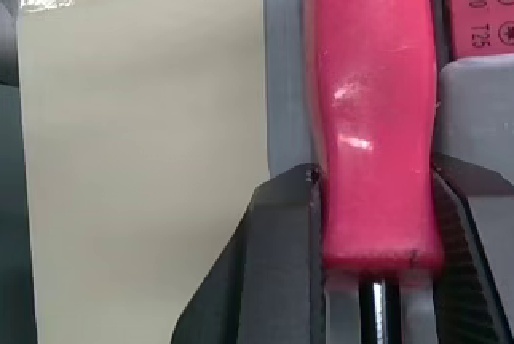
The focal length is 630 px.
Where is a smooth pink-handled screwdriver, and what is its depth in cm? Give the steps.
Pixel: (369, 12)
Edges: (319, 159), (429, 151)
Apparent size = √((429 - 319)² + (159 - 151)²) = 110 px
Physical size ≈ 1.6 cm
Depth = focal length × physical size / apparent size = 630 × 1.6 / 110 = 9.2 cm
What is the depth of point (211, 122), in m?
0.139
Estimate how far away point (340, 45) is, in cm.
9.5
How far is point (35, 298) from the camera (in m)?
0.135
